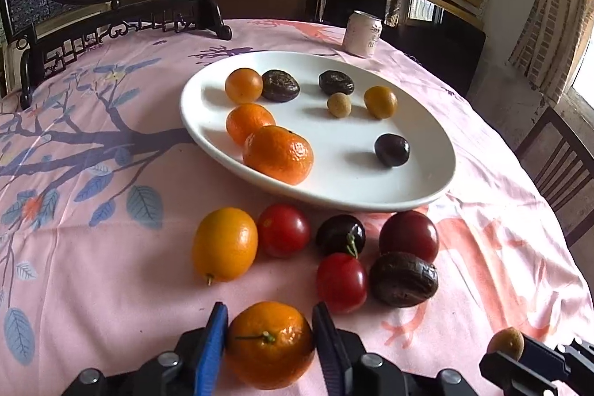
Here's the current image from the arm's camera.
**Question:** How wide is the tangerine at (274, 151) from the gripper's point of view?
(A) 31 mm
(B) 22 mm
(C) 16 mm
(D) 43 mm
**Answer:** D

**Question:** farther from camera: the white plate at (346, 178) or the tangerine at (274, 151)?
(A) the white plate
(B) the tangerine
**Answer:** A

